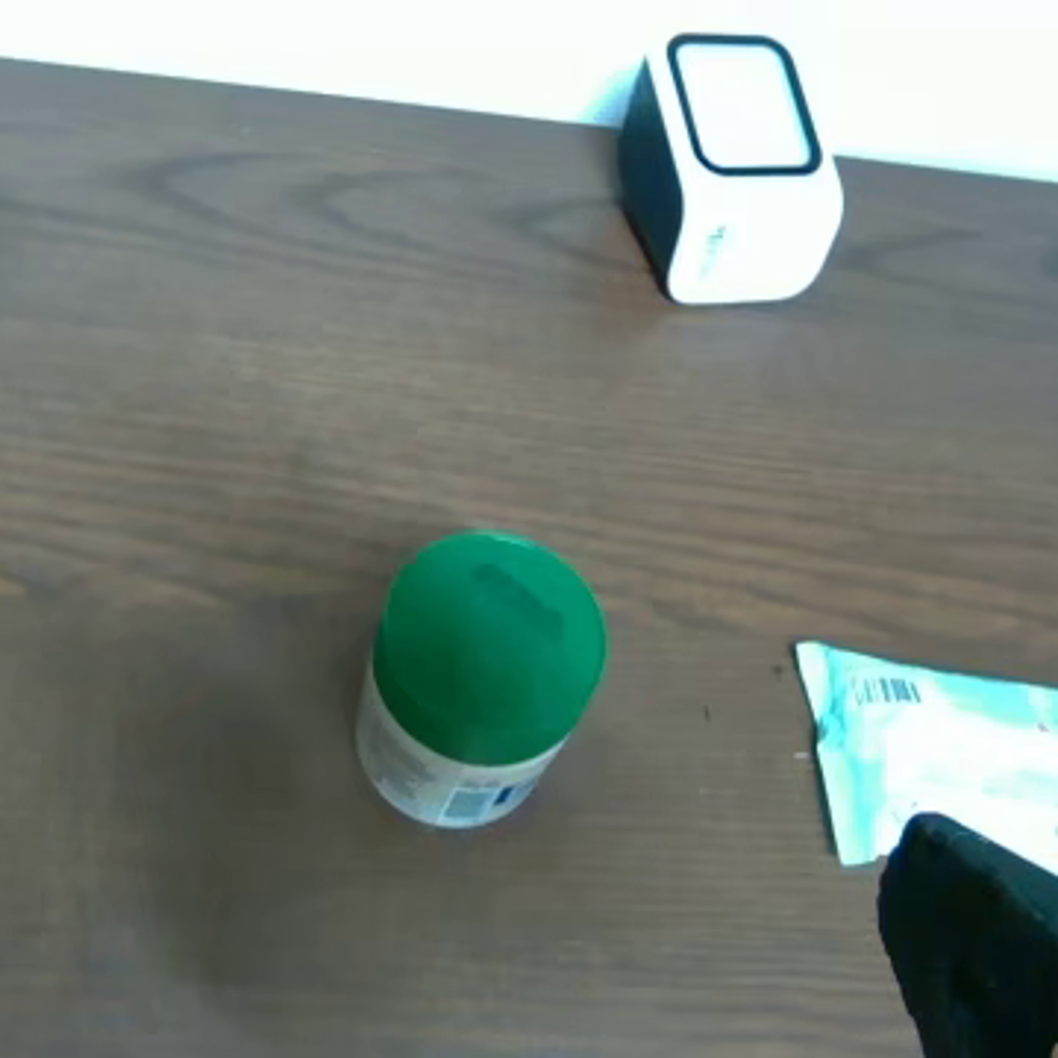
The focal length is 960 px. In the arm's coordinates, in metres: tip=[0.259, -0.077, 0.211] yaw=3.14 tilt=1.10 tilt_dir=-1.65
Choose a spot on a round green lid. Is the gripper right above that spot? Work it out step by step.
Round green lid: pixel (492, 633)
Where the gripper would land: below the picture
Offset right in the picture: about 0.041 m
Offset up in the picture: about 0.107 m
Picture right, in the arm's axes = (cos(yaw), sin(yaw)) = (cos(3.14), sin(3.14)) = (-1.000, 0.002)
Picture up, in the arm's axes = (-sin(yaw), cos(yaw)) = (-0.002, -1.000)
Move = offset right * picture right + offset up * picture up = 0.041 * (-1.000, 0.002) + 0.107 * (-0.002, -1.000) = (-0.041, -0.107) m
Goal = tip + move = (0.259, -0.077) + (-0.041, -0.107) = (0.218, -0.184) m
Distance to move = sqrt((-0.041)^2 + (-0.107)^2) = 0.115 m
Lined up (within 0.02 m)? 0.115 >= 0.02, so no
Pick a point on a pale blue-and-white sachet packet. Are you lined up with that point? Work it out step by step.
Pale blue-and-white sachet packet: pixel (983, 750)
Where the gripper would land: below the picture
Offset right in the picture: about 0.237 m
Offset up in the picture: about 0.111 m
Picture right, in the arm's axes = (cos(yaw), sin(yaw)) = (cos(3.14), sin(3.14)) = (-1.000, 0.002)
Picture up, in the arm's axes = (-sin(yaw), cos(yaw)) = (-0.002, -1.000)
Move = offset right * picture right + offset up * picture up = 0.237 * (-1.000, 0.002) + 0.111 * (-0.002, -1.000) = (-0.237, -0.111) m
Goal = tip + move = (0.259, -0.077) + (-0.237, -0.111) = (0.022, -0.188) m
Distance to move = sqrt((-0.237)^2 + (-0.111)^2) = 0.262 m
Lined up (within 0.02 m)? 0.262 >= 0.02, so no
